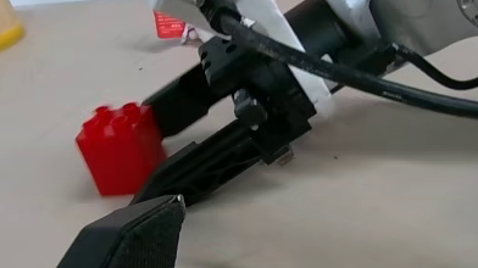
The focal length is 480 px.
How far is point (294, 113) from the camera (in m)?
0.222
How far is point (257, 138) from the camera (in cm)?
22.4
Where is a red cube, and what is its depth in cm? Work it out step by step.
Location: (120, 141)
Endpoints: (85, 162), (160, 134)
Apparent size = sqrt((160 - 85)^2 + (162 - 134)^2) = 80 px
Physical size ≈ 4.1 cm
Distance = focal length * physical size / apparent size = 480 * 4.1 / 80 = 24.6 cm
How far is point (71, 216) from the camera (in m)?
0.261
